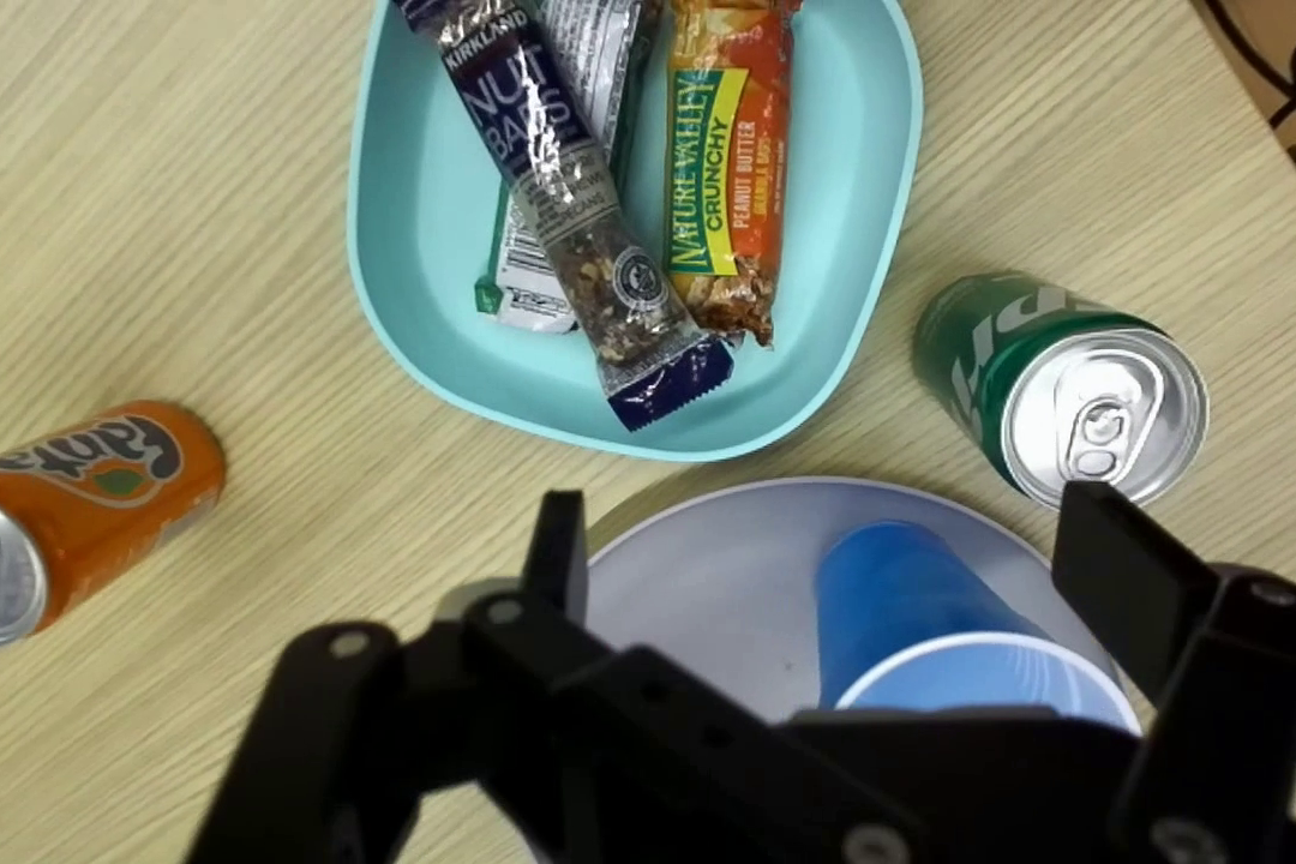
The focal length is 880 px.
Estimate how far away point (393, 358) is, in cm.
35.3
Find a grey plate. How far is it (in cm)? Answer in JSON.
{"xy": [700, 577], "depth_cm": 36.7}
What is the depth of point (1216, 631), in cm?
10.8
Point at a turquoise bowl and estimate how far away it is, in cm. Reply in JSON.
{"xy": [508, 373], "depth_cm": 34.5}
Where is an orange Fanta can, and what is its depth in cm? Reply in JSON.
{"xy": [17, 535], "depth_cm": 26.6}
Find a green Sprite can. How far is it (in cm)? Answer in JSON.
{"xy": [1062, 379], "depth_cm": 23.9}
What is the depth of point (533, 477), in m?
0.362
